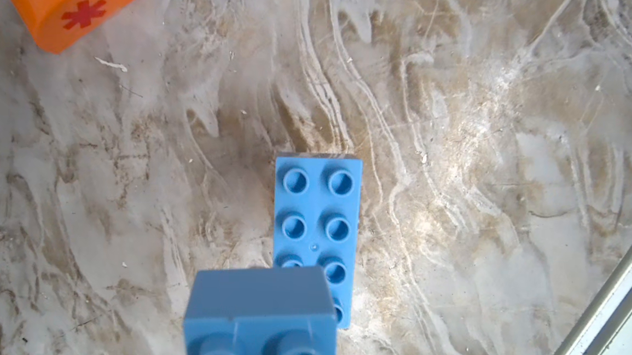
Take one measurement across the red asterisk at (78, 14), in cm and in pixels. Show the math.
True span ≈ 2.1 cm
Endpoints: (62, 16), (105, 11)
Span in the image = √((105 − 62)² + (16 − 11)²) = 43 px
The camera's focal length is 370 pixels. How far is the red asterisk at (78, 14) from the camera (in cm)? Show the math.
Distance = focal length × true span / span in the image = 370 × 2.1 / 43 = 18.1 cm
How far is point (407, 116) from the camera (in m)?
0.201
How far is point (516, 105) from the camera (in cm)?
19.6
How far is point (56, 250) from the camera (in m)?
0.232
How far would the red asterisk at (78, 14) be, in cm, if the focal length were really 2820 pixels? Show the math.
Distance = focal length × true span / span in the image = 2820 × 2.1 / 43 = 137.7 cm
